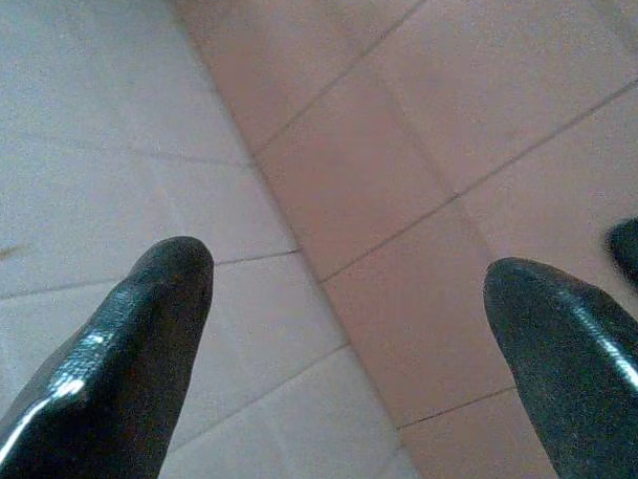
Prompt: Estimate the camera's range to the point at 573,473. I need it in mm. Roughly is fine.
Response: That's 69 millimeters.

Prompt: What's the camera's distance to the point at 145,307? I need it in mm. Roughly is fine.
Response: Around 67 millimeters.

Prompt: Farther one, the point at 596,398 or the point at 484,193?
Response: It's the point at 484,193.

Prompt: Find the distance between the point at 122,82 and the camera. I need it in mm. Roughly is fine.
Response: 642 millimeters from the camera.

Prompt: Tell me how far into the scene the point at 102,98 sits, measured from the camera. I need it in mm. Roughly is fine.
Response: 589 millimeters.

